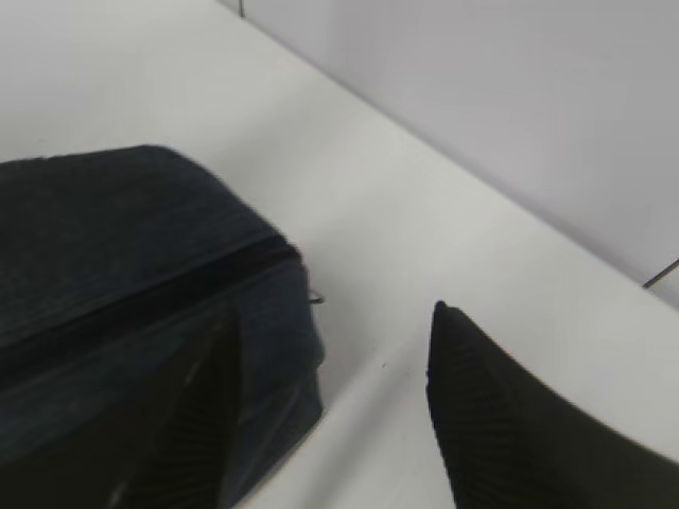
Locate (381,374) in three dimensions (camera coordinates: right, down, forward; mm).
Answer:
(25, 89, 332)

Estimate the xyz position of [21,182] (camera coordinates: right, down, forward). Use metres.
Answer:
(-0.108, -0.018, 0.177)

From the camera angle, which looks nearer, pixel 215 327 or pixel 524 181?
pixel 215 327

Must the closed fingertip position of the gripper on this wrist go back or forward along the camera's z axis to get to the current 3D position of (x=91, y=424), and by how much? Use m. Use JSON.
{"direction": "back", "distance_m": 0.046}

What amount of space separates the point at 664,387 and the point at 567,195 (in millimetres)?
138

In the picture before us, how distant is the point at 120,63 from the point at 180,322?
0.374 meters

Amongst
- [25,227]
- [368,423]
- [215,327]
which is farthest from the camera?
[368,423]

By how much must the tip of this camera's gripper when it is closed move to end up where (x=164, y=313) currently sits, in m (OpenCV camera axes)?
(-0.053, -0.002, 0.038)

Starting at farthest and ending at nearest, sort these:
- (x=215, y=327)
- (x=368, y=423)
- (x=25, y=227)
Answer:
(x=368, y=423)
(x=25, y=227)
(x=215, y=327)

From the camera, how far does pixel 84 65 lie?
0.453 m

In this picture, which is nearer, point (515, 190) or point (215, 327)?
point (215, 327)

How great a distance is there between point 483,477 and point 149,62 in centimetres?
46.1

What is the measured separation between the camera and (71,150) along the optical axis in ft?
1.337

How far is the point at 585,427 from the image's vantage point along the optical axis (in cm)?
7.4

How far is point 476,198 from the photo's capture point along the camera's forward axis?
0.401m

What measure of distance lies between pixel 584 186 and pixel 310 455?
24.7 centimetres

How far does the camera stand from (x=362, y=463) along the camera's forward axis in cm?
30.6

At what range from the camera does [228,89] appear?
448 mm

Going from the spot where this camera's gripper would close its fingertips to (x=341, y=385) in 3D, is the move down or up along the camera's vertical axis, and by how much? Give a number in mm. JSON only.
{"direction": "down", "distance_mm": 69}

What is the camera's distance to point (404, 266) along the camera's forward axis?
0.370 metres

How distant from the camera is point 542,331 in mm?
350

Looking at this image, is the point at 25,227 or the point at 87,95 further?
the point at 87,95

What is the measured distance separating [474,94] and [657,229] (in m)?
0.146

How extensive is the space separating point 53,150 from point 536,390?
1.380ft

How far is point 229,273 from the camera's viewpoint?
0.172m

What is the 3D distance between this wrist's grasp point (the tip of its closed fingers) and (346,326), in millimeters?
228

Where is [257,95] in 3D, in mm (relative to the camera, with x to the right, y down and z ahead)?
(-72, -119, 446)
